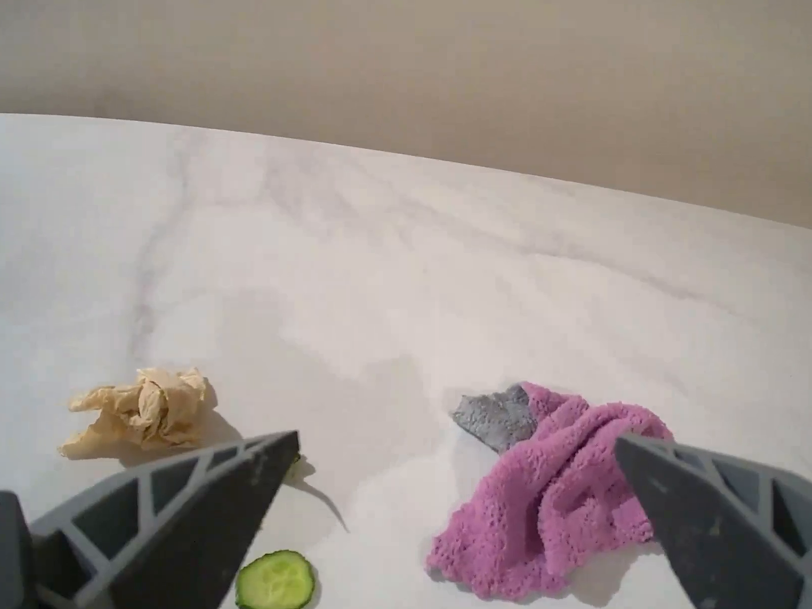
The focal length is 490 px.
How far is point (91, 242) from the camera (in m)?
0.406
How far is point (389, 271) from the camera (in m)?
0.428
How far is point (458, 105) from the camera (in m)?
0.906
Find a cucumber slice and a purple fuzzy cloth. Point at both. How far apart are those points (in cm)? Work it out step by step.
Cucumber slice: pixel (277, 584), depth ≈ 17.9 cm
Purple fuzzy cloth: pixel (553, 504), depth ≈ 21.0 cm
Gap in the image plane ≈ 11.4 cm
Depth gap = 21.0 - 17.9 = 3.1 cm
Straight-line distance = √(gap in the image plane² + depth gap²) = √(11.4² + 3.1²) = 11.8 cm
